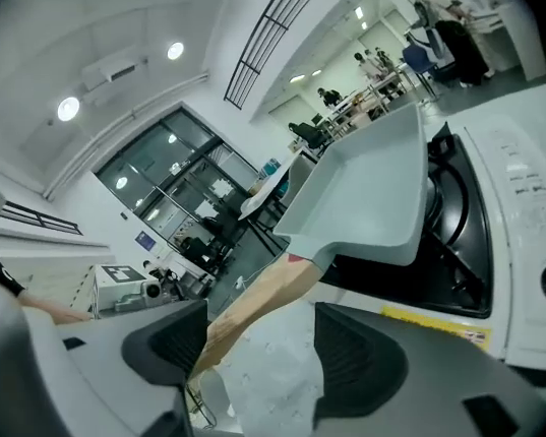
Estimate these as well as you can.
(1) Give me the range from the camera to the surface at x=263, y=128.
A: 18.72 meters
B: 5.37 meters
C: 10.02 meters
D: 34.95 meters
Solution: B
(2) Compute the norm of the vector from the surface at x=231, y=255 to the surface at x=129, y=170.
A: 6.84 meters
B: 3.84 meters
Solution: B
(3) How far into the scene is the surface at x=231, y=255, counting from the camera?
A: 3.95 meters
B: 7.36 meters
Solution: A
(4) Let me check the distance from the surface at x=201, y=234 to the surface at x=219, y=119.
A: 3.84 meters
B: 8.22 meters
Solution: A
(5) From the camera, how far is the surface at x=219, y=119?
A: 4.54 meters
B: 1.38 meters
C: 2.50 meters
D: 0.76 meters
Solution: A
